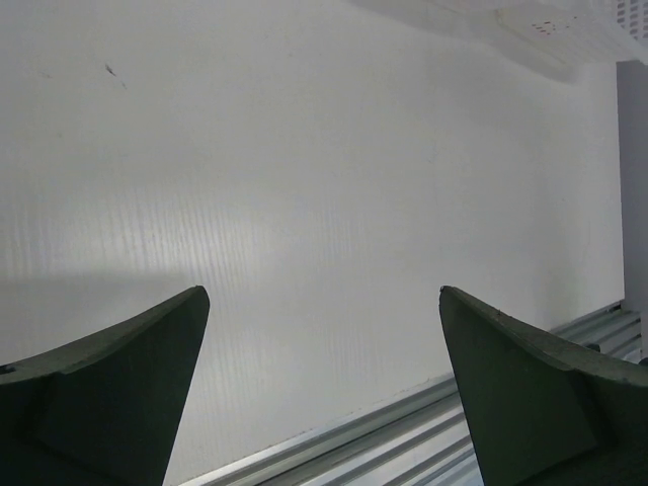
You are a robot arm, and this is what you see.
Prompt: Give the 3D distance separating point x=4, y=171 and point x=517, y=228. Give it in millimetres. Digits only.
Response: 514

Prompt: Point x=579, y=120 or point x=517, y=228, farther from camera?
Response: point x=579, y=120

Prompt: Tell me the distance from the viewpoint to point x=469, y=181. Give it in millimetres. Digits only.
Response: 448

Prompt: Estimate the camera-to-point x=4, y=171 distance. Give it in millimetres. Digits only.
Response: 213

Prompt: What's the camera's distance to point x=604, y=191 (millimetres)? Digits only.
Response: 668

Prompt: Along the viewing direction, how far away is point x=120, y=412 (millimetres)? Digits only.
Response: 88

